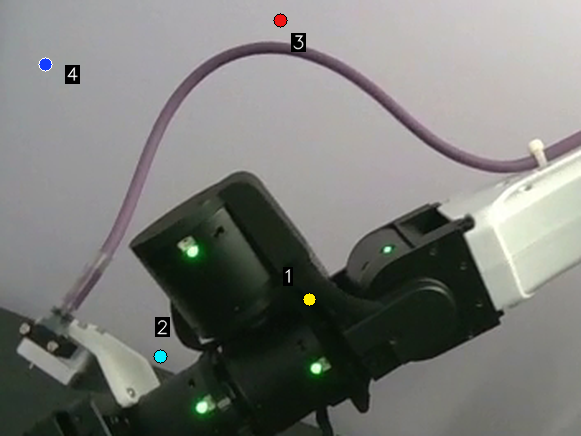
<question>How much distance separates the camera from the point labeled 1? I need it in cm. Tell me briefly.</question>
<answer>About 34.6 cm.</answer>
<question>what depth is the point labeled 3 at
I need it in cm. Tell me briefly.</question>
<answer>Somewhere near 76.2 cm.</answer>
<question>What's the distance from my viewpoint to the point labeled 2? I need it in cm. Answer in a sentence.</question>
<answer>The camera is 82.9 cm from the point labeled 2.</answer>
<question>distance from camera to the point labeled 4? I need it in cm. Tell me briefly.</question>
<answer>Approximately 85.4 cm.</answer>
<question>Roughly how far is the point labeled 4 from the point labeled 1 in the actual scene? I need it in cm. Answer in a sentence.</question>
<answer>They're about 60.9 cm apart.</answer>
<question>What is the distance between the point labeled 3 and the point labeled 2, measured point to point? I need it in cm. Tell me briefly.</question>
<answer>Just about 38.6 cm.</answer>
